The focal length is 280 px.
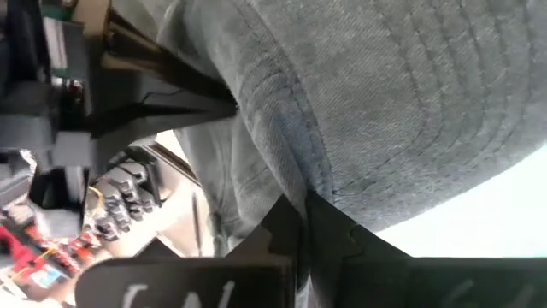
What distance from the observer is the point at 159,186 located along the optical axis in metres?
3.342

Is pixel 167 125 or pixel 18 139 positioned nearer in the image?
pixel 18 139

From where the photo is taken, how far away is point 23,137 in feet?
0.368

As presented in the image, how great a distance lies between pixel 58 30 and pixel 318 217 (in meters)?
0.117

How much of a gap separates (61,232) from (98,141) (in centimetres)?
7.4

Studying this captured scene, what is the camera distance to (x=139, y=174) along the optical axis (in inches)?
118.01

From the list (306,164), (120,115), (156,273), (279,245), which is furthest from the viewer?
(120,115)

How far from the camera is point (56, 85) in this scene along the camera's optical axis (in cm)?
11.9

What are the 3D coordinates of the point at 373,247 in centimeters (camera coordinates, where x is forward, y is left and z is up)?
(6.3, -2.2, -2.1)

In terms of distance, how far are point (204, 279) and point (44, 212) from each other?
158 millimetres

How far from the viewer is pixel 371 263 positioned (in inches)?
1.87

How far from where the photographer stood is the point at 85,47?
106 millimetres

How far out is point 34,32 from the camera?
103 millimetres

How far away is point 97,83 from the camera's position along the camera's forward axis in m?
0.115

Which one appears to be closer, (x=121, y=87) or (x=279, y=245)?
(x=279, y=245)

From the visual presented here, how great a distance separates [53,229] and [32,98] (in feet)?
0.273

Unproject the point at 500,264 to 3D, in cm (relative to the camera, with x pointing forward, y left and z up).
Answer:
(3.5, -2.9, -1.4)

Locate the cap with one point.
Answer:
(385,111)
